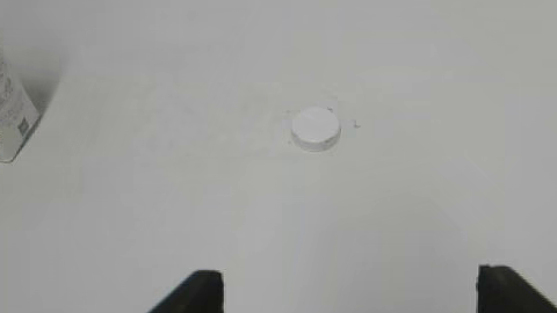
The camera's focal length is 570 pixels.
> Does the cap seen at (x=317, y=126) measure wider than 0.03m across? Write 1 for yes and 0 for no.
1
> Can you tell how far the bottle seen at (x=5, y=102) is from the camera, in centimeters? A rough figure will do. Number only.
41
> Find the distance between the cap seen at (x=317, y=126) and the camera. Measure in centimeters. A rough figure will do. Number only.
46
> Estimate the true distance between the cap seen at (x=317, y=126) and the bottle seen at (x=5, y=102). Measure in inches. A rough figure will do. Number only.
9
